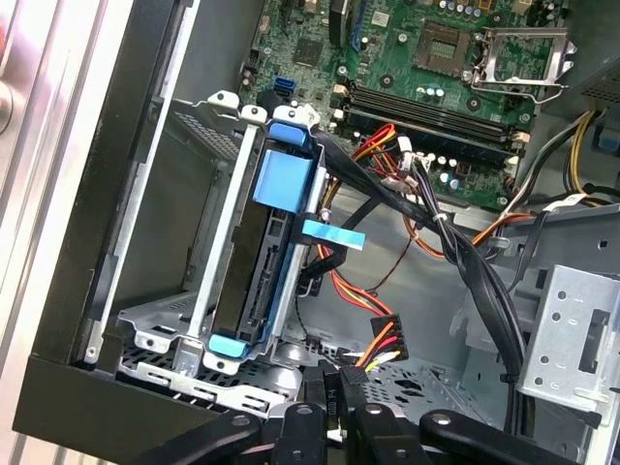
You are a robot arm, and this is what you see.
> From the spot at pixel x=359, y=258, how far is the black plug seen at x=380, y=325? Answer 'skip' if you can't see it.
136 mm
> I'd like the distance from the camera to the spot at pixel x=607, y=295.
171 mm
> How far into the scene is the disk seen at x=260, y=281, counting from the camera? Answer 'skip' if you can't see it.
189 mm
> Depth reading at the spot at pixel x=177, y=376?
174 mm
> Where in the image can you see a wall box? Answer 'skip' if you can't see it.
skip
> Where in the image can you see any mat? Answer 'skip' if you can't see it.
skip
